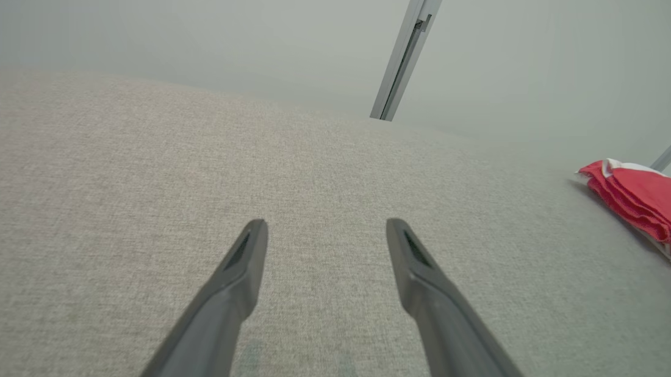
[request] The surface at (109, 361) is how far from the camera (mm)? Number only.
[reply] 121
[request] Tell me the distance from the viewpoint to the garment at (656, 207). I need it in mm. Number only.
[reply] 335
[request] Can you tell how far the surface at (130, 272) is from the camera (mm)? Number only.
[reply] 154
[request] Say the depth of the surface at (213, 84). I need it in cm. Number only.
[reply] 67.3
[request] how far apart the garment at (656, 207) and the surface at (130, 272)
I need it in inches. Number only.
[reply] 20.4
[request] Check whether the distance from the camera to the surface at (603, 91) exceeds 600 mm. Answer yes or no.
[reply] yes
